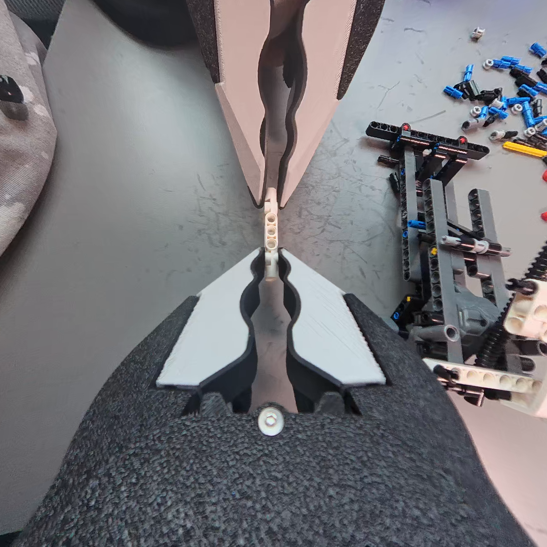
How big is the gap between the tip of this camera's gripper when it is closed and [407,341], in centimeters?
11.0

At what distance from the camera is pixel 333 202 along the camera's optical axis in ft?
0.594

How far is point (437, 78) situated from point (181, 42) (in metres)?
0.230

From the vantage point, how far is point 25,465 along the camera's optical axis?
131 millimetres

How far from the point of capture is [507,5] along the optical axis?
0.785 ft

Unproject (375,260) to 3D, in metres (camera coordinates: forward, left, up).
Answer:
(0.176, -0.078, 0.010)

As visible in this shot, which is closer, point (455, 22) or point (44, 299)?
point (44, 299)

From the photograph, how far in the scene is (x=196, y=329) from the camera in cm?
7.9

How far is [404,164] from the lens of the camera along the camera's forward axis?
0.603 ft

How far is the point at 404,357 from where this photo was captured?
0.070m

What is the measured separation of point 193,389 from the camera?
6.2cm

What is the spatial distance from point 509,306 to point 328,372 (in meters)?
0.100

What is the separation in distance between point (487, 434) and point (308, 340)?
0.610 feet

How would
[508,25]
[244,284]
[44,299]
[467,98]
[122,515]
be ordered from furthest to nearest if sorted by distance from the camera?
[508,25] → [467,98] → [44,299] → [244,284] → [122,515]

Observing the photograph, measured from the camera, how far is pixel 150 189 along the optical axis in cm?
16.8

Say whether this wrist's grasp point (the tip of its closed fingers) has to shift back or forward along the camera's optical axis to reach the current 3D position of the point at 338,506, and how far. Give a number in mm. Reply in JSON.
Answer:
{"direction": "back", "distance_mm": 112}

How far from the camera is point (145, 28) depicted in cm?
18.2

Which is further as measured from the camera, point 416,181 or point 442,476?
point 416,181

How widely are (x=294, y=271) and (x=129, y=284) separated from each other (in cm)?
11.6

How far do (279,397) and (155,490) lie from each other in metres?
0.121

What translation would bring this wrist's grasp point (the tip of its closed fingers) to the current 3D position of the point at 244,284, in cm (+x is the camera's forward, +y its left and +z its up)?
(-5.1, 1.3, -1.9)

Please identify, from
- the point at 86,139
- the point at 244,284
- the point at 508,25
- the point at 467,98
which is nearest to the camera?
the point at 244,284

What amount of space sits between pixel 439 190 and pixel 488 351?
0.318ft

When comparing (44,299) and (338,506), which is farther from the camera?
(44,299)

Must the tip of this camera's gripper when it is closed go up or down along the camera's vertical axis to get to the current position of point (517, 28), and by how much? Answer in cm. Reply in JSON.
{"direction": "up", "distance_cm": 23.6}

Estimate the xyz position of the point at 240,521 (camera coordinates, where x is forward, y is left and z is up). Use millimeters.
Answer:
(39, 6, -42)

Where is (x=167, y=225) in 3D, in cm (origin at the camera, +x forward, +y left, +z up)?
(16.5, 7.6, 3.4)
